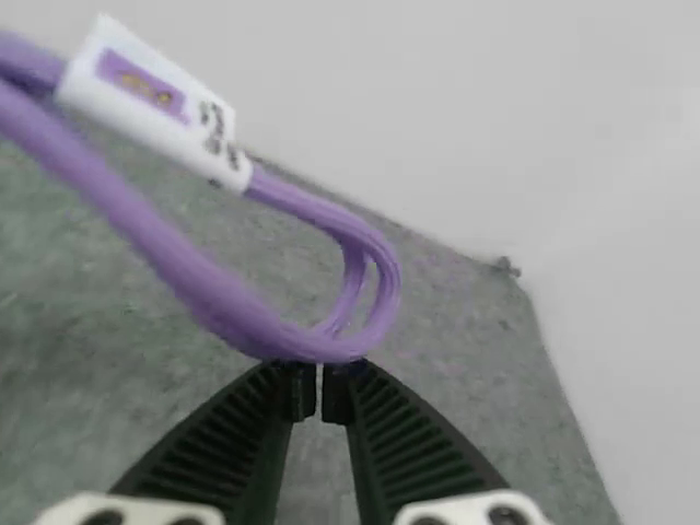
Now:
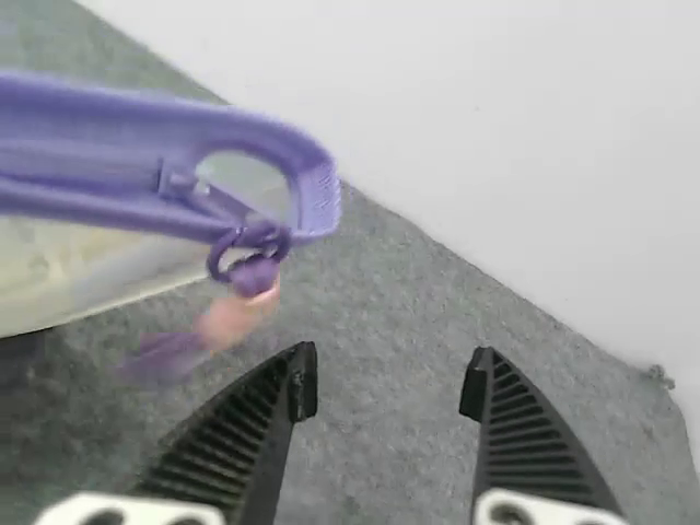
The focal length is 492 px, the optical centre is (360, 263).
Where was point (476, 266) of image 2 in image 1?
[315, 182]
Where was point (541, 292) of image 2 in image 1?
[389, 202]
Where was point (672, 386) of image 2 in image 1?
[518, 275]
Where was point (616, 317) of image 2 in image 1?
[463, 217]
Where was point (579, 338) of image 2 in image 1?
[431, 244]
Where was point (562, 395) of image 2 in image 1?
[421, 307]
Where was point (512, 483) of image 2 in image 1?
on the gripper
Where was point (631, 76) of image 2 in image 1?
out of view
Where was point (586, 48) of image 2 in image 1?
out of view
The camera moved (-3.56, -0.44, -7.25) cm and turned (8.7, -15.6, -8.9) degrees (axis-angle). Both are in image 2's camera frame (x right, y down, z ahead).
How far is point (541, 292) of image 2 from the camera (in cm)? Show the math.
In image 1: (389, 202)
Lens distortion: small
With the camera's turn undone = (389, 202) rotated by (-8.7, 15.6, 8.9) degrees = (532, 292)
Disparity in x = 532 - 541 = -9 px, too small to triangulate
Depth by eye: about 58.2 cm
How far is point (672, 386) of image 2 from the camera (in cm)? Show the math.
In image 1: (518, 275)
Lens distortion: small
With the camera's turn undone = (518, 275) rotated by (-8.7, 15.6, 8.9) degrees = (679, 398)
Disparity in y = 398 - 386 = 12 px
Pixels from centre = 398 - 263 = 135 px
Depth = (focal length * move down - pixels from centre * move ahead) / disparity = (492 * (-0.44) - 135 * (-7.25)) / 12 = (-216.48 - (-978.75)) / 12 = 762.27 / 12 = 63.5 cm
